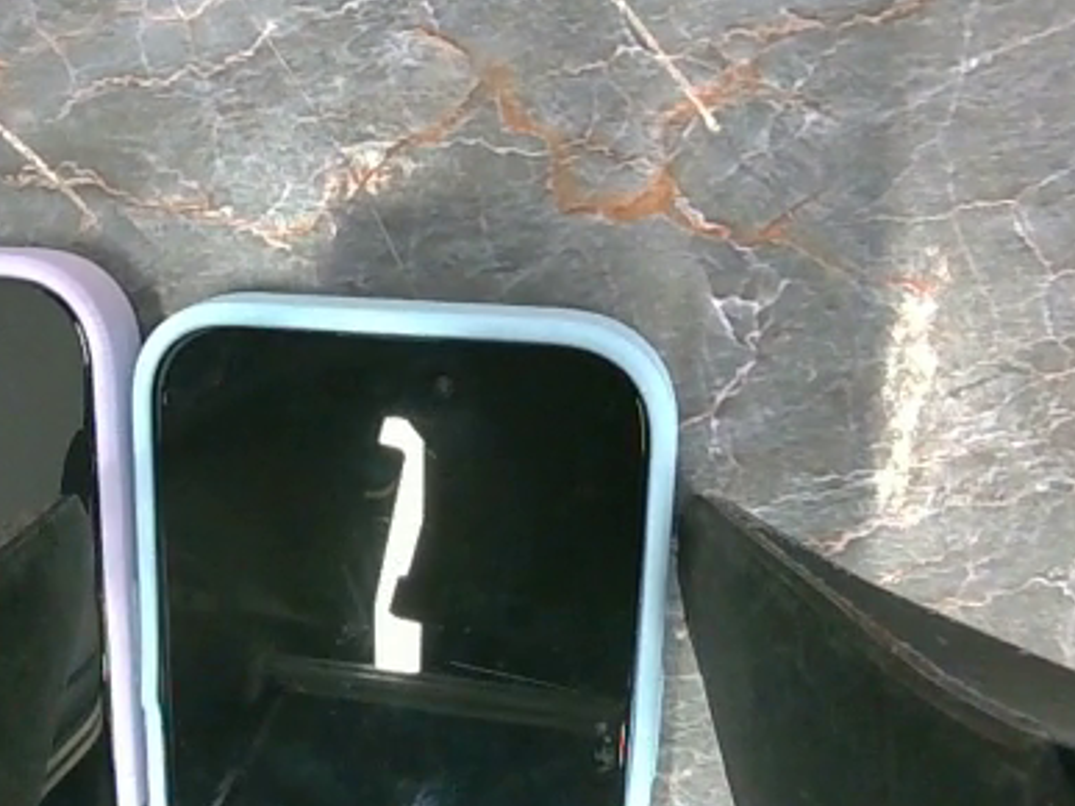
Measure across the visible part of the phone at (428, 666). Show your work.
Real size: about 7.6 cm
Edge pixels: (141, 665), (658, 667)
Apparent size = sqrt((658 - 141)^2 + (667 - 665)^2) = 517 px
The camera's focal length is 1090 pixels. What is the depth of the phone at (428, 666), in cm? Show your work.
Distance from the camera = focal length * real size / apparent size = 1090 * 7.6 / 517 = 16.0 cm
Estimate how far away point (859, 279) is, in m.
0.14
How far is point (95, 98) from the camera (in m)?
0.16
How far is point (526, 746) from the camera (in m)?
0.15
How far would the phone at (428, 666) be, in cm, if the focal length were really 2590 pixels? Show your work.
Distance from the camera = focal length * real size / apparent size = 2590 * 7.6 / 517 = 38.1 cm
